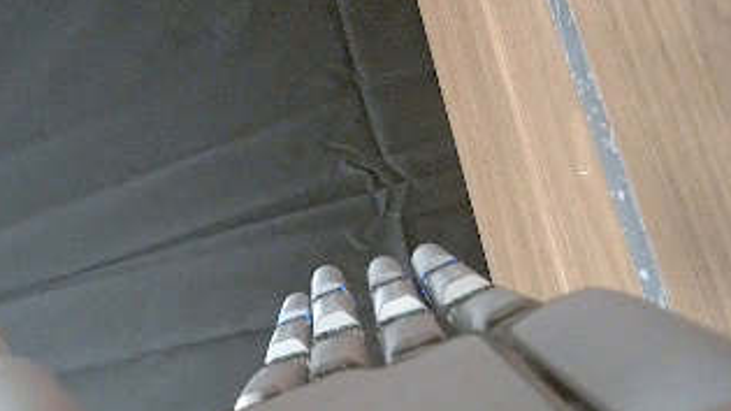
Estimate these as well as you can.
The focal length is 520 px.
Depth of pixel (251,68) from the viewer (cm)?
=> 60.4 centimetres
Is it pixel (641,221) or pixel (147,268) that's farther from the camera?
=> pixel (147,268)
Less than 100 centimetres between the lens and pixel (68,112)?
=> yep
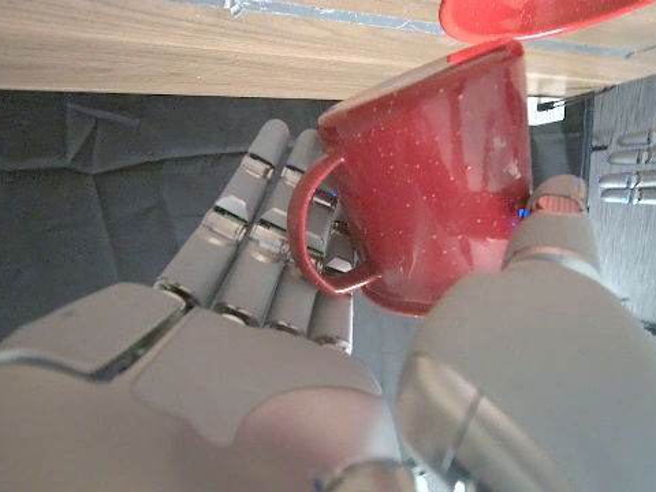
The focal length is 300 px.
Depth of pixel (595,123) from the viewer (cm)?
=> 84.4 centimetres
Is it pixel (96,261) or pixel (368,38) that's farther from the camera?
=> pixel (96,261)
Less than 200 centimetres between the lens and pixel (655,250)?
=> yep
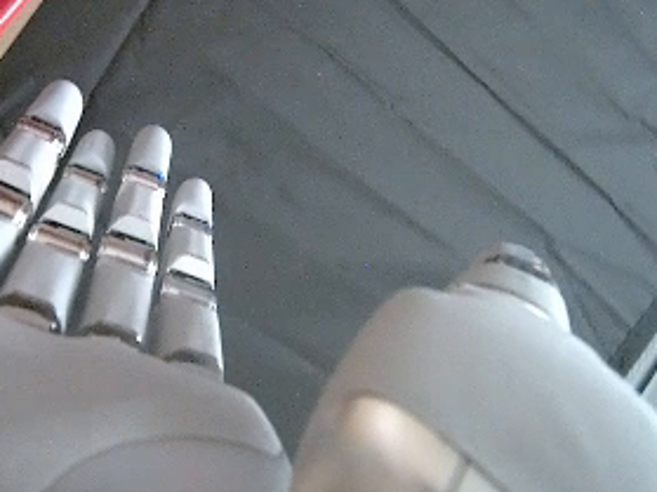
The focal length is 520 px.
Depth of pixel (389,52) from the viewer (cm)?
=> 64.1 centimetres
Is it pixel (441,253) or pixel (194,123) that's farther from the camera?
=> pixel (441,253)
Less than 120 centimetres between the lens and pixel (366,248)?
=> yep
